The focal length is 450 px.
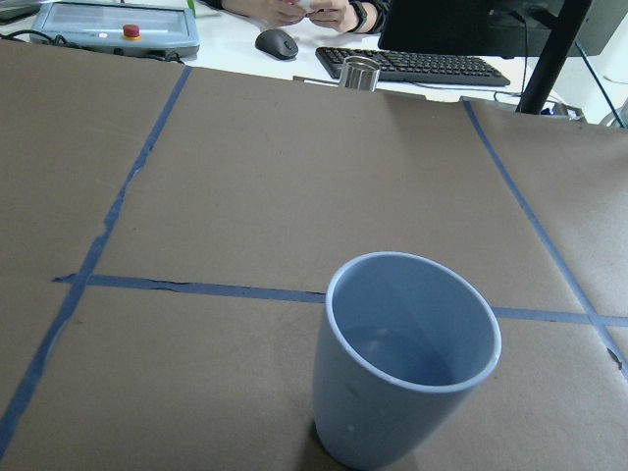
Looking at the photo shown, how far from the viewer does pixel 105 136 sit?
0.463 m

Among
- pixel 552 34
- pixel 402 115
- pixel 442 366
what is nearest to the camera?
pixel 442 366

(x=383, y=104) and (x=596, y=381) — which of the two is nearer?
(x=596, y=381)

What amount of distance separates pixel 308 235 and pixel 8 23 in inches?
33.97

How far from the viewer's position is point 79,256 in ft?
1.101

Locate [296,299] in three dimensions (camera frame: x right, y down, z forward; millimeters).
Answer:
(-14, 49, 337)

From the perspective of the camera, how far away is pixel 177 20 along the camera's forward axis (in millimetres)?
962

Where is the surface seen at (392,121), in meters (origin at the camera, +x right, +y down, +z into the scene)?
(0.102, -0.148, 0.596)

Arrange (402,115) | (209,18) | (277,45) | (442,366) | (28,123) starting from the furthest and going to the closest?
(209,18), (277,45), (402,115), (28,123), (442,366)

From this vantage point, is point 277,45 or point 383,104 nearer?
point 383,104

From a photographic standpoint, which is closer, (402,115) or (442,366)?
(442,366)

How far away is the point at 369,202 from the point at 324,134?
132mm

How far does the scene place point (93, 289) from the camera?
0.315 metres

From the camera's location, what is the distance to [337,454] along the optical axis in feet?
0.799

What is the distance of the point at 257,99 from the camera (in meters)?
0.581

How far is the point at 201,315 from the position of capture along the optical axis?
31.3 cm

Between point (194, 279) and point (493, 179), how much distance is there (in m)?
0.361

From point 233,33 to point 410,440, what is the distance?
3.344 feet

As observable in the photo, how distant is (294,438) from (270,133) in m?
0.351

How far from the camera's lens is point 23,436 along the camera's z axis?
0.235 m

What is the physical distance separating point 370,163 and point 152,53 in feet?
1.862

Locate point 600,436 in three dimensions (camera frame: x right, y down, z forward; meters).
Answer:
(0.183, 0.130, 0.290)

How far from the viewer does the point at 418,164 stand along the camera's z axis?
1.707 ft
